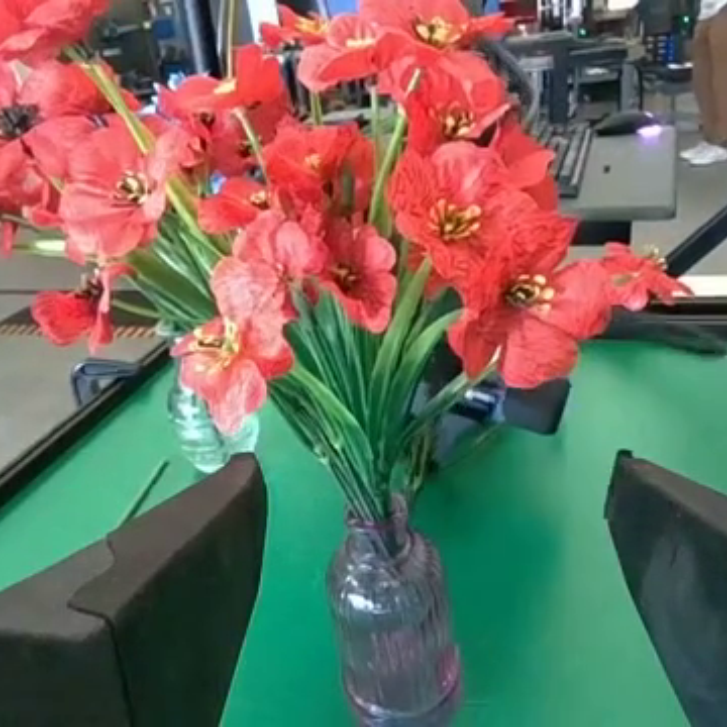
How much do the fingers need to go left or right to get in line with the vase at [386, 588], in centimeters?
0.8 cm left
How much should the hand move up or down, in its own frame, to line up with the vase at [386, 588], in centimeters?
13.9 cm down
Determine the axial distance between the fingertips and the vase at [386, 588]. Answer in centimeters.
14.8 cm
